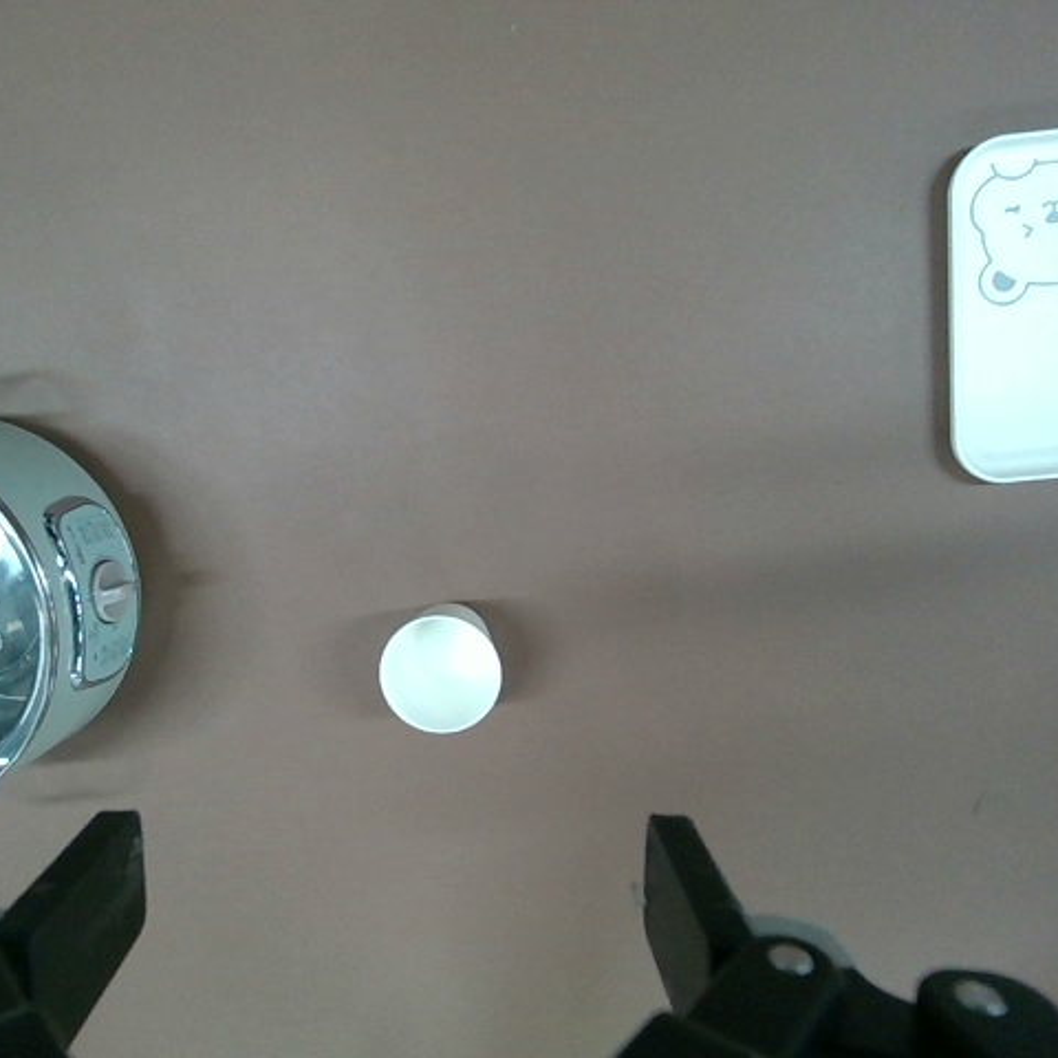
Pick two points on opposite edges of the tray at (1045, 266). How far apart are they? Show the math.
Actual span: about 22.3 cm
Edge pixels: (1045, 131), (1045, 479)
Apparent span = 479 - 131 = 348 px
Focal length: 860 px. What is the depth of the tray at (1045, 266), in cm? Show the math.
Depth = focal length * actual span / apparent span = 860 * 22.3 / 348 = 55.1 cm
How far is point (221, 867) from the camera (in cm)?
66.2
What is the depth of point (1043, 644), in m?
0.59
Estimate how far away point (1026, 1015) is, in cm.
9.2
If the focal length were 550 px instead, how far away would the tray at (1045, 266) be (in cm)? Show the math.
Depth = focal length * actual span / apparent span = 550 * 22.3 / 348 = 35.2 cm
